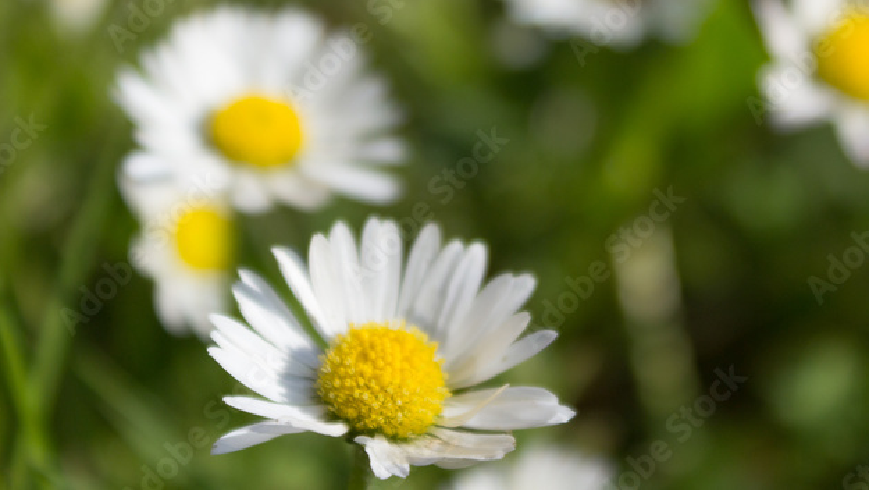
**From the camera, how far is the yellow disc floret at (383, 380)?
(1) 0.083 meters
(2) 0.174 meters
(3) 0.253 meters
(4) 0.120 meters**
4

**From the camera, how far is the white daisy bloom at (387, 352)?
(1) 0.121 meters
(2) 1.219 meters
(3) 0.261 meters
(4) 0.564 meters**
1

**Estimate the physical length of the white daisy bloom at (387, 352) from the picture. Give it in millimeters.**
22 millimeters

